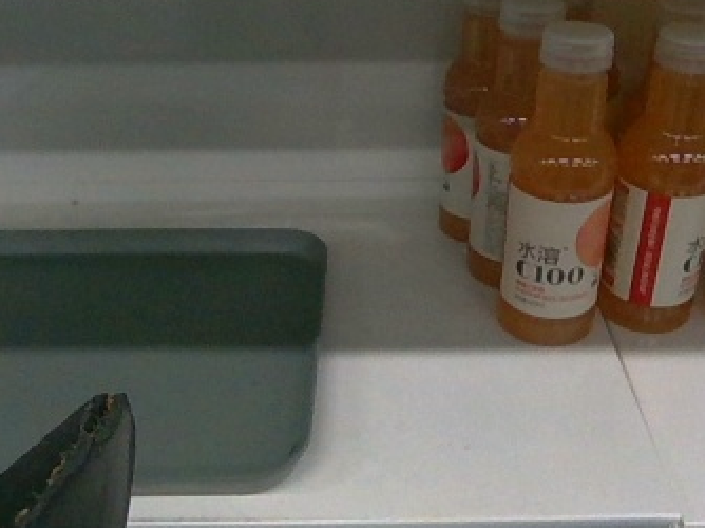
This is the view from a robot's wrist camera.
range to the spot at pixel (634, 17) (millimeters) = 541
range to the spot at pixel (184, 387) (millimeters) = 499
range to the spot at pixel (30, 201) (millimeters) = 699
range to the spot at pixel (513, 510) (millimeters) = 423
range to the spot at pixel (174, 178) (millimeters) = 685
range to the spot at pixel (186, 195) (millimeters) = 691
